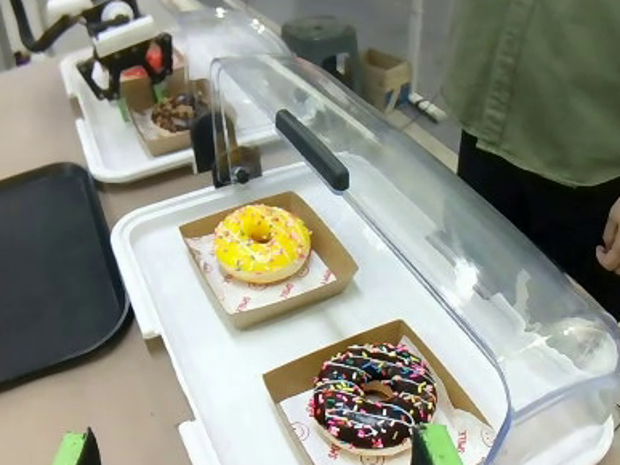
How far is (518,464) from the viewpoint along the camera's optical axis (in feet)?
1.027

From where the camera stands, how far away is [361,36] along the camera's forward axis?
264.9 cm

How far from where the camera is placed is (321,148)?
1.204ft

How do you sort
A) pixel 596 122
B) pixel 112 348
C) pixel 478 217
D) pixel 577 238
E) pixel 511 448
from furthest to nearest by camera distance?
pixel 577 238 > pixel 596 122 > pixel 112 348 > pixel 478 217 > pixel 511 448

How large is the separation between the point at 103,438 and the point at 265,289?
0.202m

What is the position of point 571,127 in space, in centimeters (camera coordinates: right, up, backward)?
(28.3, 11.5, -57.9)

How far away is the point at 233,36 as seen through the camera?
62.0cm

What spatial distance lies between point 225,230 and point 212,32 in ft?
0.773

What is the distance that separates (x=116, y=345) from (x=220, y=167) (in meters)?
0.225

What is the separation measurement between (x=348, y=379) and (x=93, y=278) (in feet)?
0.982

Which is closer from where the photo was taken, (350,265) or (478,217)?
(478,217)

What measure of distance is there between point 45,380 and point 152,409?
0.357 feet

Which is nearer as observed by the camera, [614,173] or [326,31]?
[614,173]

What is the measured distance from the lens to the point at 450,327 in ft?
1.669

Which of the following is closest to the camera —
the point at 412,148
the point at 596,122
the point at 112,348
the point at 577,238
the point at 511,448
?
the point at 511,448

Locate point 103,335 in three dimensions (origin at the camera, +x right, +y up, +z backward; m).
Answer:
(-0.191, -0.095, -0.508)

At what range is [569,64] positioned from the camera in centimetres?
54.0

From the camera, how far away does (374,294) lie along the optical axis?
0.541 metres

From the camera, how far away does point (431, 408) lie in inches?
16.10

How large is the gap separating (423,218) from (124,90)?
55.9 centimetres

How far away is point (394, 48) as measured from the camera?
274.0cm

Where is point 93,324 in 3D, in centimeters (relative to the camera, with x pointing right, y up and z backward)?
(-20.5, -8.7, -52.0)
